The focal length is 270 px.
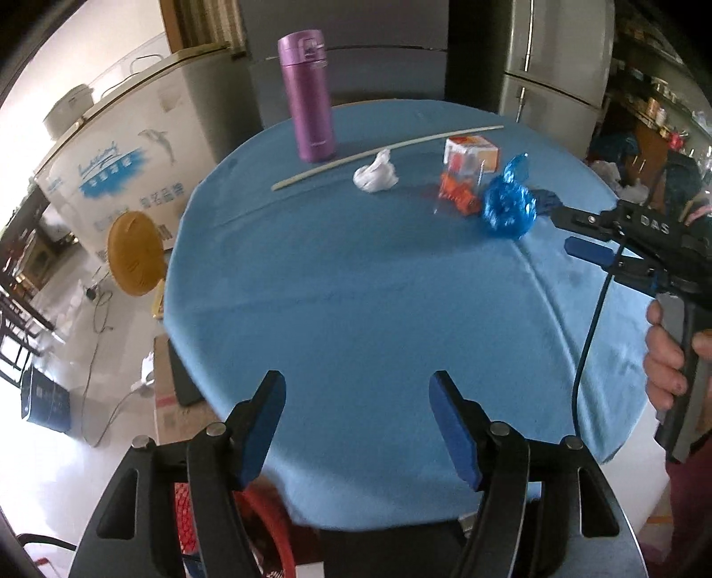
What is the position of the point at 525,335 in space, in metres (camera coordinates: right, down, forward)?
(0.161, 0.029, 0.223)

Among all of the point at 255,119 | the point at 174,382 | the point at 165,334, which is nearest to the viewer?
the point at 174,382

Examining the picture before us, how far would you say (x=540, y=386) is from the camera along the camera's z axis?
19.7 centimetres

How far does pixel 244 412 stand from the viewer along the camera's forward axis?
0.082 m

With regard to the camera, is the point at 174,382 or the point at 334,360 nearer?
the point at 334,360

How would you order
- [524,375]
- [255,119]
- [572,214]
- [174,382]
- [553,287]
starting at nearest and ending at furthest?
[572,214]
[524,375]
[553,287]
[174,382]
[255,119]

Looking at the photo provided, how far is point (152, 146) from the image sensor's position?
67.1 centimetres

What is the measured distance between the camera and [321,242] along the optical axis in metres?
0.294

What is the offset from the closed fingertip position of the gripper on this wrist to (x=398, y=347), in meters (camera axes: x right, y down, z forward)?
(0.035, 0.001, 0.097)

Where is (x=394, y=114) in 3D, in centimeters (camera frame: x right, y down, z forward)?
(8.8, -43.8, 51.5)

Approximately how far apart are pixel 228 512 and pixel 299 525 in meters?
0.242

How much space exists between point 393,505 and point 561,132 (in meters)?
1.259

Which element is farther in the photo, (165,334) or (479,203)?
(165,334)

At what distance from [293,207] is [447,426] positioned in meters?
0.317

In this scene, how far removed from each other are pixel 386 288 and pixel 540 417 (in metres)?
0.189

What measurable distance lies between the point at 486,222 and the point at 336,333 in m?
0.212

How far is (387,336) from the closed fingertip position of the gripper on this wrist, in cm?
10.6

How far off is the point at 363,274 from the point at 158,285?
1148mm

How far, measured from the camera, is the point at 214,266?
28.5 centimetres

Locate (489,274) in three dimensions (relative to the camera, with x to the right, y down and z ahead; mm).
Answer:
(139, -32, 261)

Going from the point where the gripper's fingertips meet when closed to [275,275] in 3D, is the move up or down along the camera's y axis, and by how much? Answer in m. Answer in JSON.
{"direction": "up", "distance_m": 0.065}

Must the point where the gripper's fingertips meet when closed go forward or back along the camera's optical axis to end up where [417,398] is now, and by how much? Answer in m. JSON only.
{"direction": "forward", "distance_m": 0.073}

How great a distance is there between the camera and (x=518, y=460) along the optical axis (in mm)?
56

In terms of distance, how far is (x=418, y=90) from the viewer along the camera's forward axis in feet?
2.043

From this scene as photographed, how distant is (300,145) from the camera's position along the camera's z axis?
14.89 inches

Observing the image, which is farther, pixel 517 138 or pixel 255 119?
pixel 255 119

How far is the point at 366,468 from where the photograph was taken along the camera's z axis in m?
0.177
